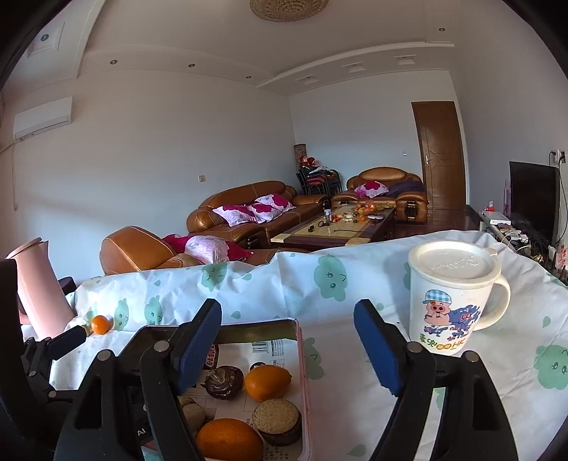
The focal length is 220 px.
- viewer distance to the surface at column 382, row 134: 3.53 m
- real distance the surface at column 134, row 288 to the surface at column 401, row 241: 0.47 m
- deeper object, the surface at column 401, row 241 vs the surface at column 283, row 426: the surface at column 401, row 241
- depth at the surface at column 326, row 237: 1.57 m
- the surface at column 134, row 288-to-surface at column 413, row 157 depth gap: 3.04 m
- estimated depth of the surface at column 170, row 175: 2.37 m
- the surface at column 382, row 134 ↔ the surface at column 283, row 426 distance: 4.49 m
